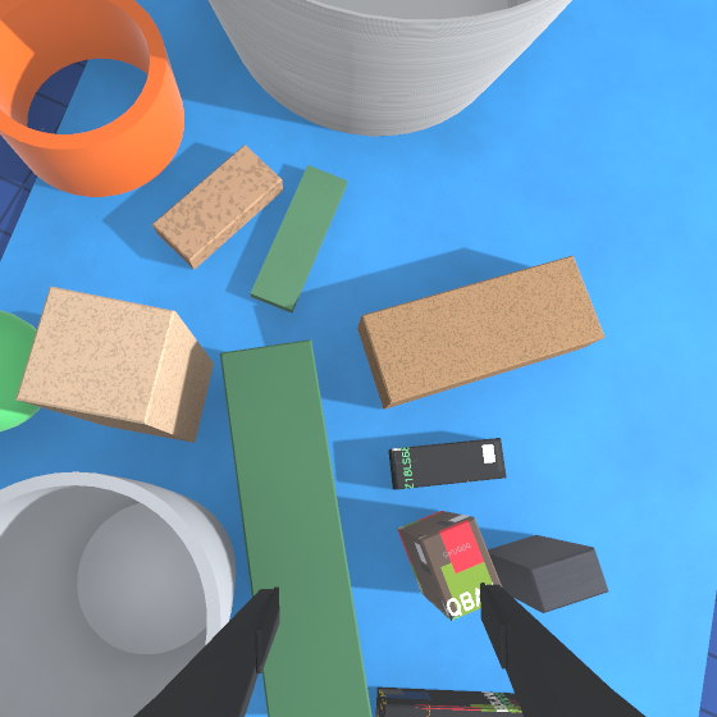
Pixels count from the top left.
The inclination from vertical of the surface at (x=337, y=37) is 10°.
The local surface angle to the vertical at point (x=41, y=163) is 0°.
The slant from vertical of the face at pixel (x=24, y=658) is 4°.
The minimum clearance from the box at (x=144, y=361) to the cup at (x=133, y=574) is 2 centimeters.
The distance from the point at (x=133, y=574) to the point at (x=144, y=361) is 13 centimeters.
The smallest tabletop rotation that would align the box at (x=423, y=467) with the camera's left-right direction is 6°.
